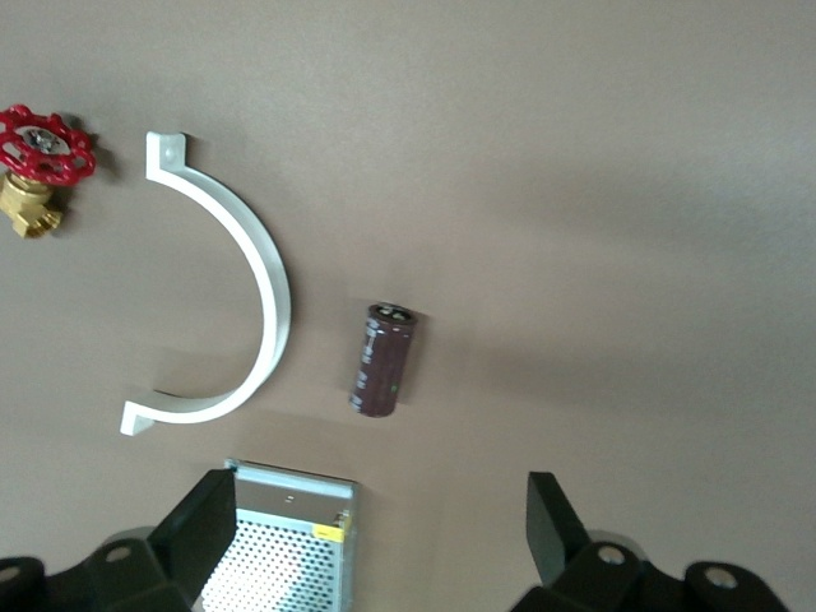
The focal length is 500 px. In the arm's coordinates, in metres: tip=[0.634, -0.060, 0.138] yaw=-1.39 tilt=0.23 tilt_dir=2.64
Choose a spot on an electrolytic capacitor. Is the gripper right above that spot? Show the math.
Electrolytic capacitor: pixel (383, 360)
Going straight down, the gripper lands at: (429, 350)
Gap right in the image ~ -0.024 m
Gap up in the image ~ 0.003 m
Image right, in the arm's axes = (cos(yaw), sin(yaw)) = (cos(-1.39), sin(-1.39)) = (0.180, -0.984)
Image up, in the arm's axes = (-sin(yaw), cos(yaw)) = (0.984, 0.180)
Move = gap right * image right + gap up * image up = -0.024 * (0.180, -0.984) + 0.003 * (0.984, 0.180) = (-0.001, 0.024) m
Target = tip + move = (0.634, -0.060) + (-0.001, 0.024) = (0.633, -0.036) m
Distance to move = sqrt((-0.001)**2 + 0.024**2) = 0.024 m
Lined up (within 0.02 m)? 0.024 >= 0.02, so no
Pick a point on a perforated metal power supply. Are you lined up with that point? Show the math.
Perforated metal power supply: pixel (282, 550)
Going straight down, the gripper lands at: (429, 350)
Gap right in the image ~ -0.095 m
Gap up in the image ~ -0.129 m
Image right, in the arm's axes = (cos(yaw), sin(yaw)) = (cos(-1.39), sin(-1.39)) = (0.180, -0.984)
Image up, in the arm's axes = (-sin(yaw), cos(yaw)) = (0.984, 0.180)
Move = gap right * image right + gap up * image up = -0.095 * (0.180, -0.984) + (-0.129) * (0.984, 0.180) = (-0.144, 0.070) m
Target = tip + move = (0.634, -0.060) + (-0.144, 0.070) = (0.490, 0.010) m
Distance to move = sqrt((-0.144)**2 + 0.070**2) = 0.160 m
Lined up (within 0.02 m)? 0.160 >= 0.02, so no
